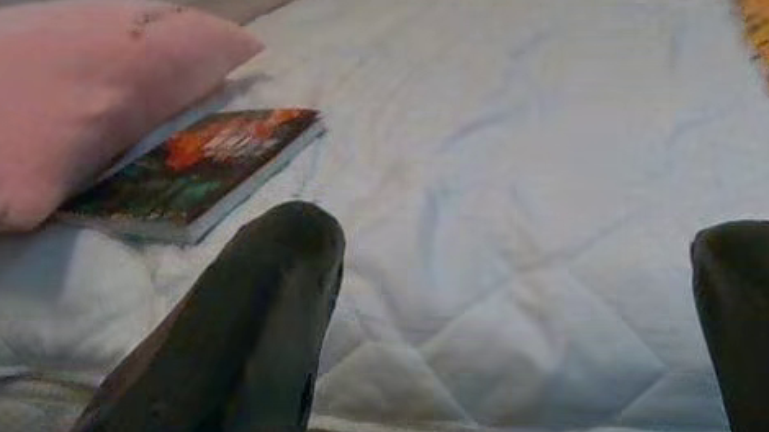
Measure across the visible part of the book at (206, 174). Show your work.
Actual span ≈ 20.8 cm
Opposite edges: (108, 233), (315, 110)
Apparent span = √((315 − 108)² + (233 − 110)²) = 241 px
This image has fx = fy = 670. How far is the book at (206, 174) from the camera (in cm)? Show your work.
Depth = focal length × actual span / apparent span = 670 × 20.8 / 241 = 57.8 cm
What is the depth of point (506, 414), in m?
0.383
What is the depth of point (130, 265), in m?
0.508
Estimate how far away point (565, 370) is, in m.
0.379
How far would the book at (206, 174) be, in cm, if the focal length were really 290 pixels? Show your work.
Depth = focal length × actual span / apparent span = 290 × 20.8 / 241 = 25.0 cm
